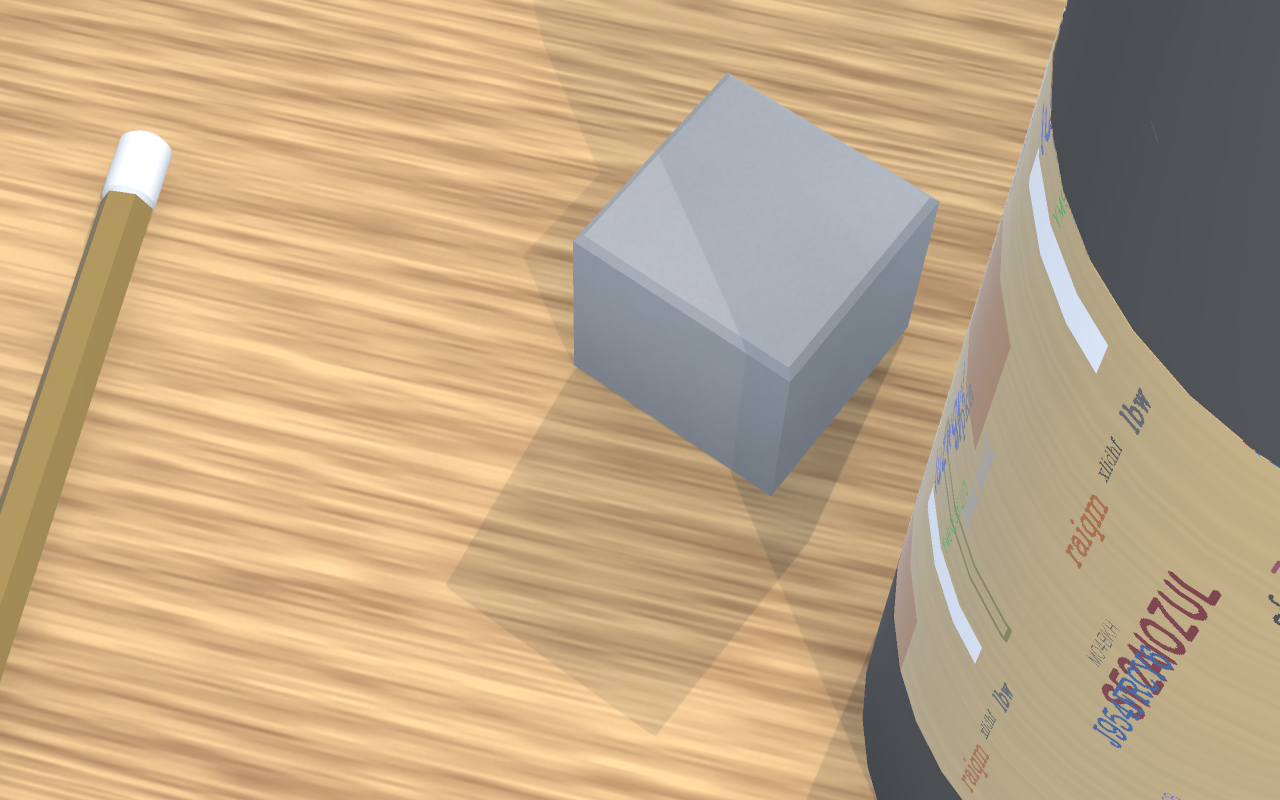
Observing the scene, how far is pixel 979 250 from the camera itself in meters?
0.375

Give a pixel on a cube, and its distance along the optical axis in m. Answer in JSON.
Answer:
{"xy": [748, 280], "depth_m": 0.324}

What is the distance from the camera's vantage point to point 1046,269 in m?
0.202

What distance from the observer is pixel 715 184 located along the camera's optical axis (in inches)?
13.07

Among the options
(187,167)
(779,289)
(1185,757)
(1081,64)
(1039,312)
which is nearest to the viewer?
(1081,64)

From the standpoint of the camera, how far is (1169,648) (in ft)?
0.706

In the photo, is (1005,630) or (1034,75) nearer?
(1005,630)

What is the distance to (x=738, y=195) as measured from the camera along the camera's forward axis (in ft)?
1.086

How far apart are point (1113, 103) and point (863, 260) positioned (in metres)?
0.148

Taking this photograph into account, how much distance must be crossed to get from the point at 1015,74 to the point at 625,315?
103 mm

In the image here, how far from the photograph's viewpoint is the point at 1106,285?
0.620 ft

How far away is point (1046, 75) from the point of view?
204 millimetres

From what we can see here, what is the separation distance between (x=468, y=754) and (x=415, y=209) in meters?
0.100

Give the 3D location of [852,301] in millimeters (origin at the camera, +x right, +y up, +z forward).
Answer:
(32, 15, 323)

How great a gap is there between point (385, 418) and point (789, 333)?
0.075 meters

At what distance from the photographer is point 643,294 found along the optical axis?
0.326 metres

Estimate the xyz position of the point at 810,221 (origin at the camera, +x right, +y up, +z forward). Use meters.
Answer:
(0.026, 0.027, 0.329)

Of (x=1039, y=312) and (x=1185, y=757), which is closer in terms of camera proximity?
(x=1039, y=312)
